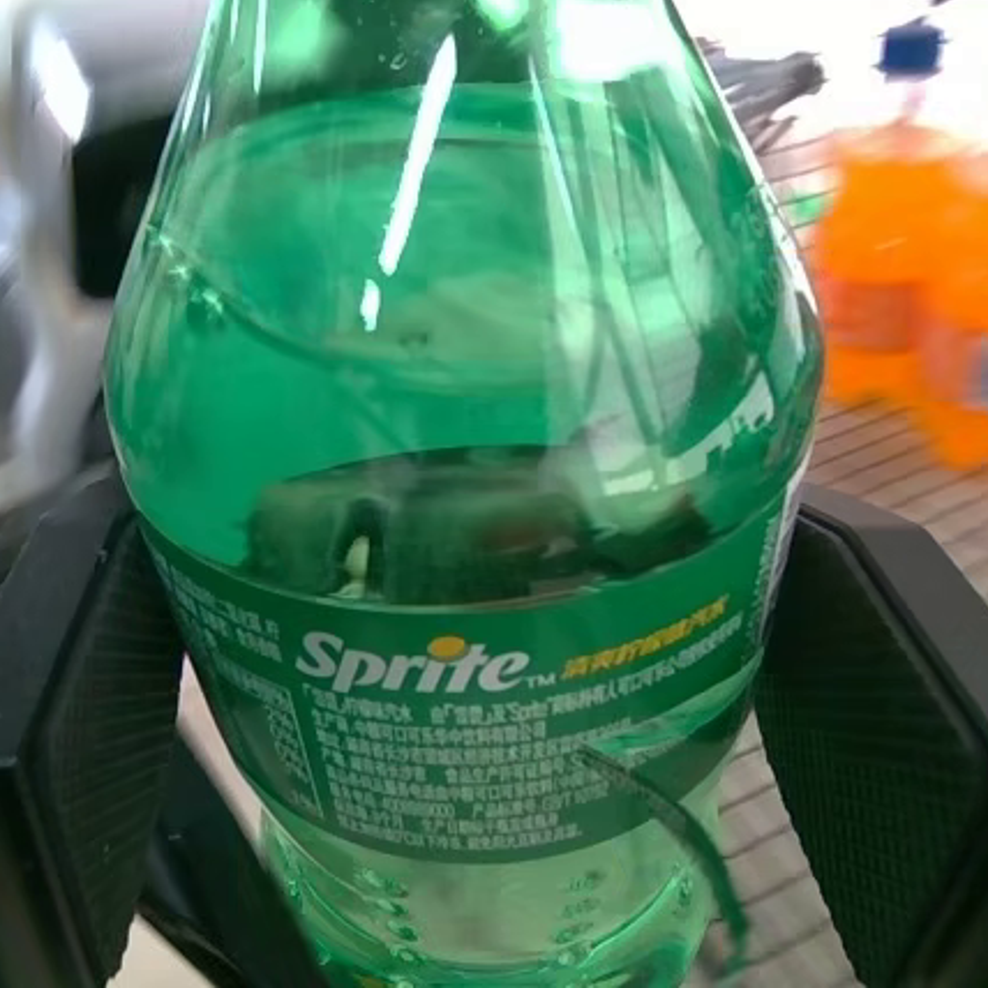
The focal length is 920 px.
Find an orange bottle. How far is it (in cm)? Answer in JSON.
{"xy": [880, 231], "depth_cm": 35.9}
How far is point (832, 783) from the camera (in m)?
0.072
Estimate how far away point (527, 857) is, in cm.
7.4
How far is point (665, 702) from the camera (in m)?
0.066
